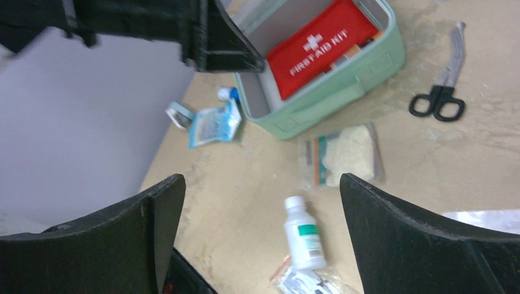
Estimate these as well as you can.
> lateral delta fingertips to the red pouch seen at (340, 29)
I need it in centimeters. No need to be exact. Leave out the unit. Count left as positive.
-13
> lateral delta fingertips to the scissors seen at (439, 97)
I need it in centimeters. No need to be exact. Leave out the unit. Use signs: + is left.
-23
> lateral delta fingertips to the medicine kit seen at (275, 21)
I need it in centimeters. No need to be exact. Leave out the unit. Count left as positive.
-2
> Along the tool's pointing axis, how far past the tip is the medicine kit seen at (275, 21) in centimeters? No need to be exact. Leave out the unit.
43
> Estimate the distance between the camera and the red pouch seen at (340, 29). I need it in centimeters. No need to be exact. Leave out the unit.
45
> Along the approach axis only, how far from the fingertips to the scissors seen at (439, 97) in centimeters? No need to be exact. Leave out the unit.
19
